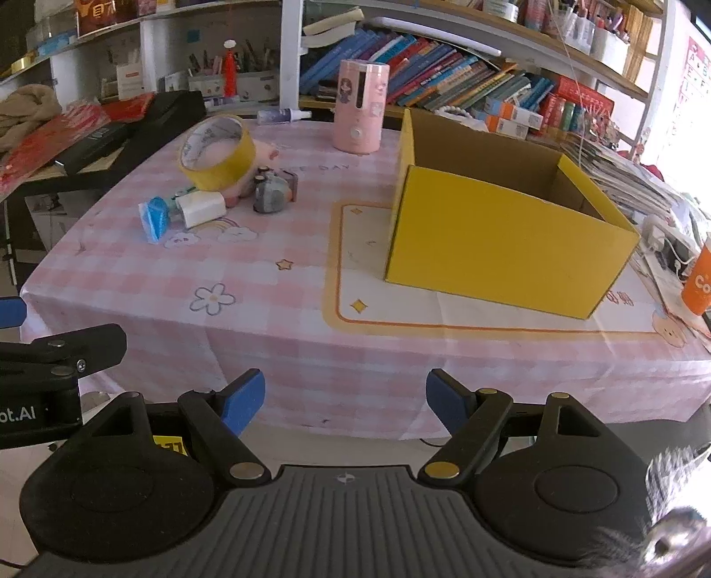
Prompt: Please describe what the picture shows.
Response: The picture shows a black robotic gripper in front of a table with a pink checked cloth, which holds a box, a roll of tape and other small items, with shelves of books behind it.

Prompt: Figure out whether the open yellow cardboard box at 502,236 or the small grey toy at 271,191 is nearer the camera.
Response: The open yellow cardboard box.

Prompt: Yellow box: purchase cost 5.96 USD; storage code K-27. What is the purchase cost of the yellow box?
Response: 5.96 USD

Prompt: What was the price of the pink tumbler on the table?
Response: The photo cannot show its price.

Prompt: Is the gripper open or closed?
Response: The gripper is open.

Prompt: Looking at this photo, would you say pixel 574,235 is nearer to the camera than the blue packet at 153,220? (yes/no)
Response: Yes.

